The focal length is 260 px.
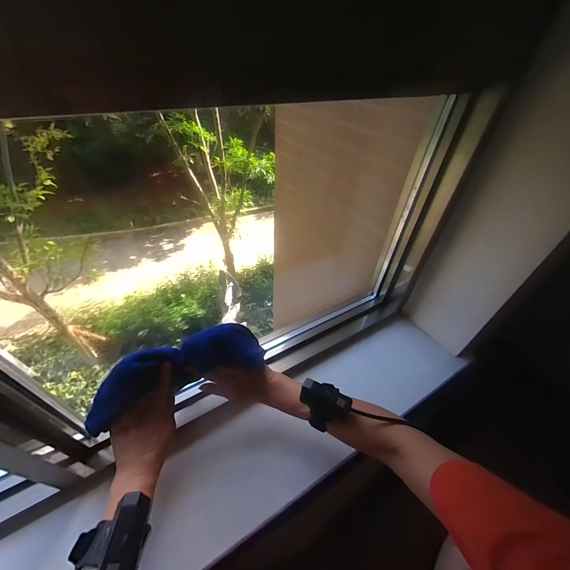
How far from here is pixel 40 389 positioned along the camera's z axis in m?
0.339

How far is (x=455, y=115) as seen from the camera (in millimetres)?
400

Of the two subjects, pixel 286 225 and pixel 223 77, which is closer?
pixel 223 77

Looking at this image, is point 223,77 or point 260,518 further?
point 223,77

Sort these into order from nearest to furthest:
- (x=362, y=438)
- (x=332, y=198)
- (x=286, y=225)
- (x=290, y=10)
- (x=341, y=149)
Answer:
1. (x=362, y=438)
2. (x=290, y=10)
3. (x=341, y=149)
4. (x=332, y=198)
5. (x=286, y=225)

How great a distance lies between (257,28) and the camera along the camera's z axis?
16.40 inches

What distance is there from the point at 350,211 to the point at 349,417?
596mm

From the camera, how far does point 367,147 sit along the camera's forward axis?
2.091ft

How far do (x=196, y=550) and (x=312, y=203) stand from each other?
934 millimetres

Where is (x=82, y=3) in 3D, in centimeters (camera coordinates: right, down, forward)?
(-27.7, -38.5, 35.4)

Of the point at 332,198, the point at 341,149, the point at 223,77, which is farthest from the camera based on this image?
the point at 332,198

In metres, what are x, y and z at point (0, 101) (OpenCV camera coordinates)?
(-0.378, -0.244, 0.343)

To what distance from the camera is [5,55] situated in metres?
0.331

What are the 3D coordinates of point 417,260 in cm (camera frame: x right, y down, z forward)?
(29.2, -5.3, 56.8)

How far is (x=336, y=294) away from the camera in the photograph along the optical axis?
98.6 cm

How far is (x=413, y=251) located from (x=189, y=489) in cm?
61.2

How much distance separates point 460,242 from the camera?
583mm

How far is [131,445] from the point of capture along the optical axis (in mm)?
355

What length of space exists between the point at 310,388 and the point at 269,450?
0.178m

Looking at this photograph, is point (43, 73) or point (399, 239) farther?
point (399, 239)

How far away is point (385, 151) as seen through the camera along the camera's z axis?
22.79 inches

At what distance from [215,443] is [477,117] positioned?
2.200 feet

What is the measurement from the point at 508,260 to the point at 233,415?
596 mm
